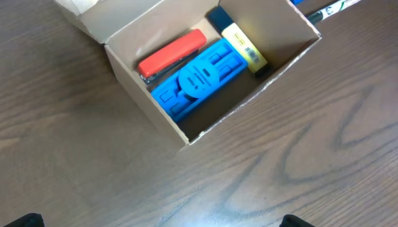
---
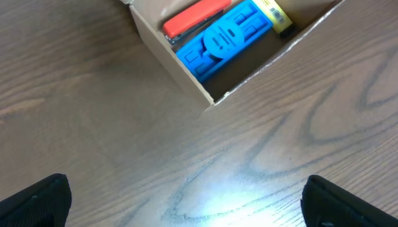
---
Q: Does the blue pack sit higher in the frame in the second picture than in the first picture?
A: yes
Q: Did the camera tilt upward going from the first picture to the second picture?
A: no
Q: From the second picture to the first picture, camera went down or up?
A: up
